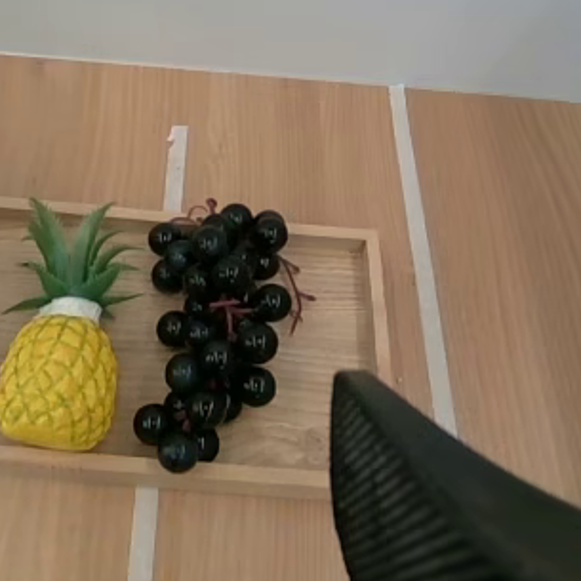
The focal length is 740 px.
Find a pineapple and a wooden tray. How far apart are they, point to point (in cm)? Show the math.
Pineapple: pixel (54, 402), depth: about 34.5 cm
Wooden tray: pixel (273, 450), depth: about 39.4 cm
Difference in the image plane: about 11.3 cm
Depth difference = 39.4 - 34.5 = 4.9 cm
Distance = sqrt(difference in the image plane^2 + depth difference^2) = sqrt(11.3^2 + 4.9^2) = 12.3 cm
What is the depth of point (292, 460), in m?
0.39
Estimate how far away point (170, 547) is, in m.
0.37
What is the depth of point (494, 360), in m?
0.44
